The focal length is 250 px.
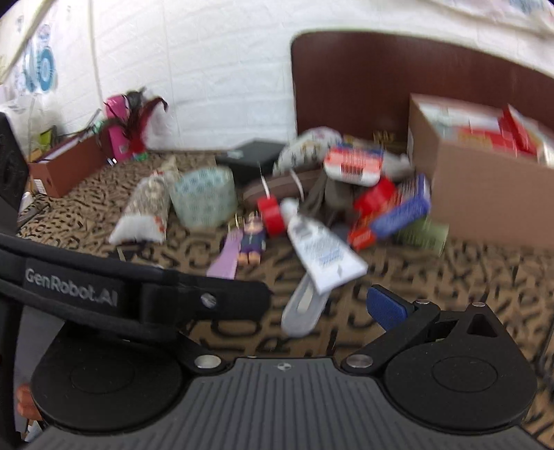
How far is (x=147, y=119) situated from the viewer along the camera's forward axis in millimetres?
559

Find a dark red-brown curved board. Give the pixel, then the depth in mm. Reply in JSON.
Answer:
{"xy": [398, 87], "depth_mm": 403}

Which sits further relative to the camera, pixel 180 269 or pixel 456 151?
pixel 180 269

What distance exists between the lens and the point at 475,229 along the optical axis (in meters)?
0.241

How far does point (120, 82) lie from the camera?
1.907ft

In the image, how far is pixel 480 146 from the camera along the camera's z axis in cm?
19.0

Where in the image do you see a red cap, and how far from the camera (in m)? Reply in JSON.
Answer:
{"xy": [271, 216], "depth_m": 0.274}

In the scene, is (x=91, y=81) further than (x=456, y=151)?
Yes

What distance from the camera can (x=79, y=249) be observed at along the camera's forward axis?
0.302 m

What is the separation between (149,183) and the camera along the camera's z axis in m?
0.334

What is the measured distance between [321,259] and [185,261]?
0.497 ft

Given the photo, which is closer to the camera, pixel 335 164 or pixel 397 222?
pixel 397 222

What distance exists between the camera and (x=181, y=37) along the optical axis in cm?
47.1

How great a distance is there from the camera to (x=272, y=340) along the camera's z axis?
0.617 ft

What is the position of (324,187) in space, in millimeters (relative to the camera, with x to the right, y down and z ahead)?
(41, -38, 264)

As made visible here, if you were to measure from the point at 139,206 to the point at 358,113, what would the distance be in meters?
0.421

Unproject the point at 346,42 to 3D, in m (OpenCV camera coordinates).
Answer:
(0.116, -0.341, 0.390)

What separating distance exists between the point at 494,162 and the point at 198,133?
62.8 cm

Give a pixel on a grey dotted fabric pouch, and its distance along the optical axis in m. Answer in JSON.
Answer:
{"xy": [145, 211], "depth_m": 0.300}

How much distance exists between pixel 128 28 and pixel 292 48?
502mm

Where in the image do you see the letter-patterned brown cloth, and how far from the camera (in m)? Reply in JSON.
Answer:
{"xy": [450, 277], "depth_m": 0.215}
